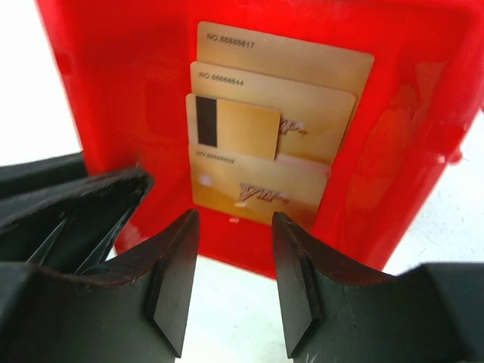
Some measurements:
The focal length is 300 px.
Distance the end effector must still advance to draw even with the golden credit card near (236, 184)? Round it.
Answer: 4 centimetres.
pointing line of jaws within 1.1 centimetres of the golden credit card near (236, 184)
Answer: No.
